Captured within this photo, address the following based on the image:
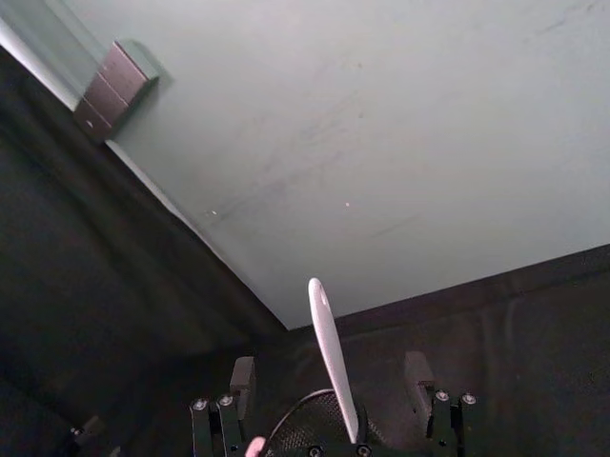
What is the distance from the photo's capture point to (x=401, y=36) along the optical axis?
1.901 ft

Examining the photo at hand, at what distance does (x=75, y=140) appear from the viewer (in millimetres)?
887

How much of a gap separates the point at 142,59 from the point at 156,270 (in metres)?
0.504

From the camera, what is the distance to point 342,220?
822 mm

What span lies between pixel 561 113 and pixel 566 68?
66 millimetres

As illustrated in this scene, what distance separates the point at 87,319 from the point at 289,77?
0.718 m

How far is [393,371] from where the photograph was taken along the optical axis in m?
0.396

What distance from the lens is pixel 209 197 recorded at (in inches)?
36.51

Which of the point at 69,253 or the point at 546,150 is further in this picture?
the point at 69,253

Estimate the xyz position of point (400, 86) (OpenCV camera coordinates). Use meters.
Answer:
(0.160, -0.238, 0.621)

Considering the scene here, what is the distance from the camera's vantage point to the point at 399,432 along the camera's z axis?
33.9cm

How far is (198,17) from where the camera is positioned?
0.675 m

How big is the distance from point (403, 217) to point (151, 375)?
672 mm

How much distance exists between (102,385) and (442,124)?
0.932 m

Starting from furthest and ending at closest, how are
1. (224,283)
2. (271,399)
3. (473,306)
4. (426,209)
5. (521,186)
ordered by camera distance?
(224,283), (426,209), (521,186), (271,399), (473,306)

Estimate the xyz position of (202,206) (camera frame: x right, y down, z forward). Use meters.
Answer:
(-0.259, -0.058, 0.954)

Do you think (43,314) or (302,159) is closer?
(302,159)

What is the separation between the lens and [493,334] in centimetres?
35.0

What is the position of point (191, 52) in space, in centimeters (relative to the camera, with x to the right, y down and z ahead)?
(-21.9, -34.1, 72.1)

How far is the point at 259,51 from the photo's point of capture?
0.672m

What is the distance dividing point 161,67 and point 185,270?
0.499 meters

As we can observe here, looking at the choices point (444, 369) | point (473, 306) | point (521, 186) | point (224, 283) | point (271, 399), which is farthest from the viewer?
point (224, 283)
